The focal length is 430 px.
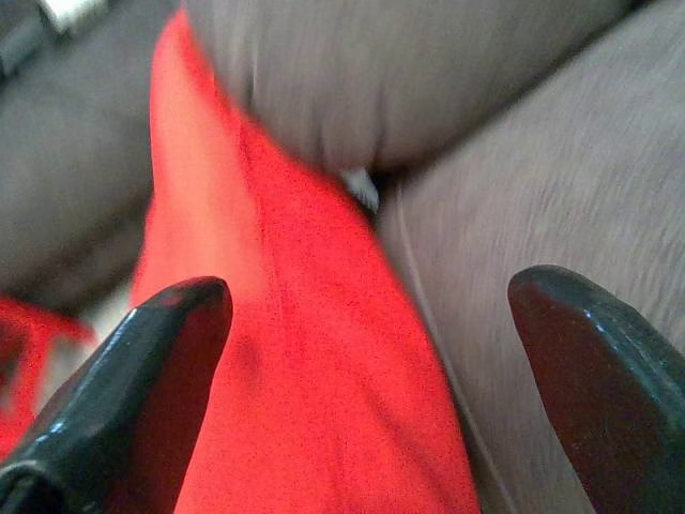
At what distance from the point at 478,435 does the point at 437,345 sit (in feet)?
0.110

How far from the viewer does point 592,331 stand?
0.072m

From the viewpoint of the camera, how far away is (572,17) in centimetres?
16.7

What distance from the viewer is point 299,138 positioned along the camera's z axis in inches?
7.62

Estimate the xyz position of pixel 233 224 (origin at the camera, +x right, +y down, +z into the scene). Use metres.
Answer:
(-0.040, -0.010, 0.161)

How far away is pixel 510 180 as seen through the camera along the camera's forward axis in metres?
0.161

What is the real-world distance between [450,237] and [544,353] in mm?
89

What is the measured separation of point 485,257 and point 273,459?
0.096 metres

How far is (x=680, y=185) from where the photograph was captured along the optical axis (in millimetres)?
118

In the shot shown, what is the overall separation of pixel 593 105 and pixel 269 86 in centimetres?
12.4

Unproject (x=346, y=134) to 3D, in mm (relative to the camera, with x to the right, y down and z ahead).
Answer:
(2, -51, 188)

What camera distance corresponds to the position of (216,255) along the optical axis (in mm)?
153

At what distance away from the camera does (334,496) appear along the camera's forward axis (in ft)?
0.365

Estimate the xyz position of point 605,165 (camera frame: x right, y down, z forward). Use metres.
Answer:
(0.083, -0.027, 0.136)

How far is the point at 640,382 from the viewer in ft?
0.203

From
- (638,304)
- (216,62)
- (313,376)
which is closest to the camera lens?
(638,304)

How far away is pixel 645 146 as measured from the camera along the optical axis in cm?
13.1

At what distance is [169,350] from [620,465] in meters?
0.072

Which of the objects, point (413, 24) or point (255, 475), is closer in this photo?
point (255, 475)

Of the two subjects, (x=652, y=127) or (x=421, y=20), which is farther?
(x=421, y=20)

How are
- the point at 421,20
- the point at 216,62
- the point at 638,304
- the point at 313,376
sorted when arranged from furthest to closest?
the point at 216,62 > the point at 421,20 > the point at 313,376 > the point at 638,304

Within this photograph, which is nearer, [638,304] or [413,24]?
[638,304]

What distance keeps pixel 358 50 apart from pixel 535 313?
122 mm
